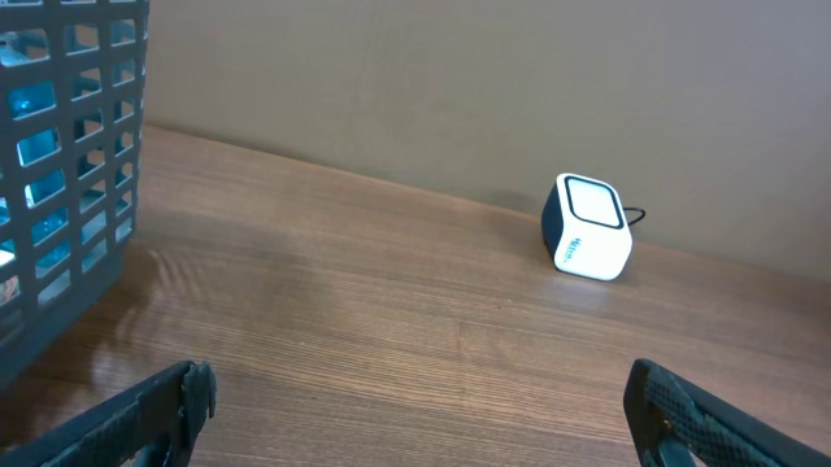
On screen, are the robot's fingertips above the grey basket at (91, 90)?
no

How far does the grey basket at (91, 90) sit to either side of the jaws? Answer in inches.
left 7.4 inches

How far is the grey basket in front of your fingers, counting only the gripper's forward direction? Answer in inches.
7.2 inches

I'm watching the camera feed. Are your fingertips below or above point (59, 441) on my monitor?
above

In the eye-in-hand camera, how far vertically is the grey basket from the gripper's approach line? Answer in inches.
up 1.6 inches

